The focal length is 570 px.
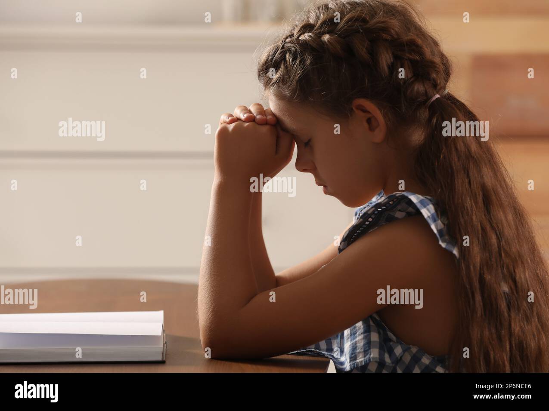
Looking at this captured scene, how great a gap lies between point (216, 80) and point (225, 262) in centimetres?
193

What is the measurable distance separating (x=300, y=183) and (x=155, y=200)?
2.29 ft

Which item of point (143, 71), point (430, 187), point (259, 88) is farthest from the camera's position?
point (143, 71)

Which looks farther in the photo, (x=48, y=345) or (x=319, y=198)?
(x=319, y=198)

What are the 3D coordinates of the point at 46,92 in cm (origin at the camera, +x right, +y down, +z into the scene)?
(-107, -53, 267)

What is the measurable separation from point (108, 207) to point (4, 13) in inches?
45.4

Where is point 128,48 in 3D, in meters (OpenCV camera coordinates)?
(-0.66, -0.72, 2.61)

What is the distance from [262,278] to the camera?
3.60 ft

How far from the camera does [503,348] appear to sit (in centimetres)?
81

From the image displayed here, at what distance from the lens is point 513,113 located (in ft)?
9.03

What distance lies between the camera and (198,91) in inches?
105

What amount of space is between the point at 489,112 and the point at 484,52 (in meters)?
0.28

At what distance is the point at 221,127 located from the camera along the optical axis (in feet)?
3.20

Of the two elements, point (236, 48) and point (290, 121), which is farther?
point (236, 48)

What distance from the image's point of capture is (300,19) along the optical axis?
39.7 inches

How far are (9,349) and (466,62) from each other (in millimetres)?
2502

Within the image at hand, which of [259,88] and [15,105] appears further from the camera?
[15,105]

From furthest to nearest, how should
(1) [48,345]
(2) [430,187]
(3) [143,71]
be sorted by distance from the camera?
(3) [143,71] > (2) [430,187] > (1) [48,345]

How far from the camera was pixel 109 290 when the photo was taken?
1.30m

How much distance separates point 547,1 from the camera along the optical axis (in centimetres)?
273

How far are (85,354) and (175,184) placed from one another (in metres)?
2.00

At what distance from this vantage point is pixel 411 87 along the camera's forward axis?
91 cm

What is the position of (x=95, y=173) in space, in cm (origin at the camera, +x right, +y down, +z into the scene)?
(-84, -15, 270)
